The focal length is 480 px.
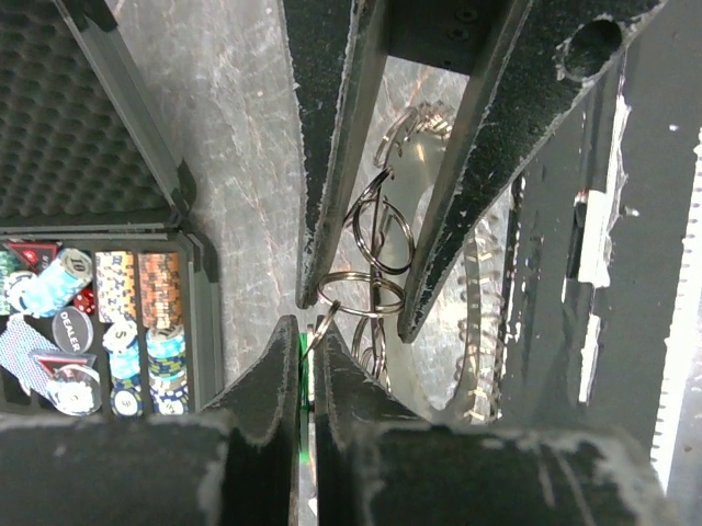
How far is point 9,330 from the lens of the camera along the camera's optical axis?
0.46 meters

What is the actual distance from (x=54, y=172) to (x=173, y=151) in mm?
137

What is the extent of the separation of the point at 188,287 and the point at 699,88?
424 millimetres

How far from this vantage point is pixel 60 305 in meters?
0.45

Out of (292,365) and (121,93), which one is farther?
(121,93)

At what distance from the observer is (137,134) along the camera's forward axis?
347mm

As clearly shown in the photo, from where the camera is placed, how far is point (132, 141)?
38.2 cm

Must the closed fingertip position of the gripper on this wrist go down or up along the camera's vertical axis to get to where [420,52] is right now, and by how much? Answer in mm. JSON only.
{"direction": "up", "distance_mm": 79}

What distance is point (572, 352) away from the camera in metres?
0.39

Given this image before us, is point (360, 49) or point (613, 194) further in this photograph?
point (613, 194)

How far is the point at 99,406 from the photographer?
0.47m

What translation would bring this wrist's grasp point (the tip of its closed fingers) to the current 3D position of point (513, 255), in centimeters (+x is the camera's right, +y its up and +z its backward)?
(14.4, 2.5, -24.6)

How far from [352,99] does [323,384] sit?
5.5 centimetres

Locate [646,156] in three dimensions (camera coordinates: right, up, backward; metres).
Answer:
(0.213, 0.077, -0.358)

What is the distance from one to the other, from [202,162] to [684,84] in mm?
397

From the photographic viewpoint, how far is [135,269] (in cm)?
43.5

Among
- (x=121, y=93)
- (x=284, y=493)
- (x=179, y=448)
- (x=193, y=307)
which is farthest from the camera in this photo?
(x=193, y=307)

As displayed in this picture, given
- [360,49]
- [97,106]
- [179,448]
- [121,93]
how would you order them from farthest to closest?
1. [97,106]
2. [121,93]
3. [360,49]
4. [179,448]

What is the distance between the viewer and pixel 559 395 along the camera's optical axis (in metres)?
0.40

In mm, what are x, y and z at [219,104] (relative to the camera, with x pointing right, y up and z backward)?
(-127, 153, -448)

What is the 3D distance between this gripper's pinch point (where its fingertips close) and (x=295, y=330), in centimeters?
2.6

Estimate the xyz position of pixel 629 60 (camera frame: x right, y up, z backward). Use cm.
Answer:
(19.8, 14.5, -35.3)

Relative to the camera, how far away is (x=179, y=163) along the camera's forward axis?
39.9 cm

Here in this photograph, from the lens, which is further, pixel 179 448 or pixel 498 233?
pixel 498 233

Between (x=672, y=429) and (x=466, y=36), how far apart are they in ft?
1.24

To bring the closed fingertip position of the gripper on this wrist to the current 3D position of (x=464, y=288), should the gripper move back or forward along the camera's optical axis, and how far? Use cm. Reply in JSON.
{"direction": "forward", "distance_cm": 26.0}

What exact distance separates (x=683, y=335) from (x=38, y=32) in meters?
0.51
